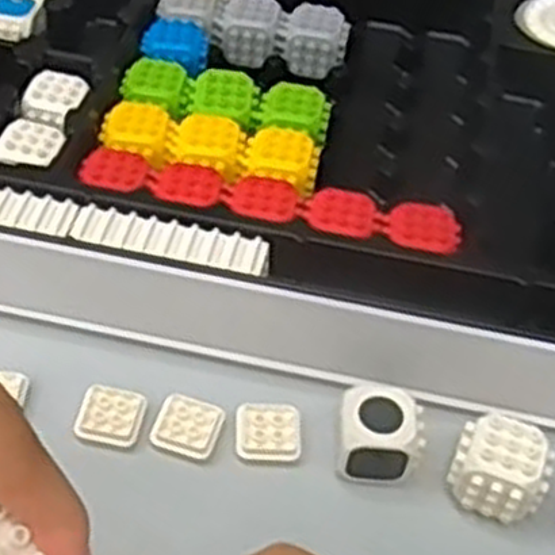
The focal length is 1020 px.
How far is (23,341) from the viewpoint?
18.09 inches

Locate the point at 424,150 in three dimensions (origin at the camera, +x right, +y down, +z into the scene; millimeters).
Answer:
(79, -68, 562)

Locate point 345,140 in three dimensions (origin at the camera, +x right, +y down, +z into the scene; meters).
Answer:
(0.037, -0.075, 0.561)

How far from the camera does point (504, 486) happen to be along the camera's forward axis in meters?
0.414

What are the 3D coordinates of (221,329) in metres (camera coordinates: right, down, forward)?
(-0.025, 0.023, 0.455)

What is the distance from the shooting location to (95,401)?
44.7 cm

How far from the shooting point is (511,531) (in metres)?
0.431

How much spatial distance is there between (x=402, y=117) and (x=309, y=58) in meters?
0.063

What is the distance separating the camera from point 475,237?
0.482 m

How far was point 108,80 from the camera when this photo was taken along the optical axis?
1.751ft

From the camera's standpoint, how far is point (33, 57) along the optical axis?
1.752 feet

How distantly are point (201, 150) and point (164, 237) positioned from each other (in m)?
0.071

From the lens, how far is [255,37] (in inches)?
23.04

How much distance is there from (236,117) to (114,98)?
0.212 feet

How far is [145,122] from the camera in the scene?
52.0 centimetres

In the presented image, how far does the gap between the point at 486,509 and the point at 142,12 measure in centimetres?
32.7

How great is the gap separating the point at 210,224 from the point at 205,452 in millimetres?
104

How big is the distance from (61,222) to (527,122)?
0.898 feet
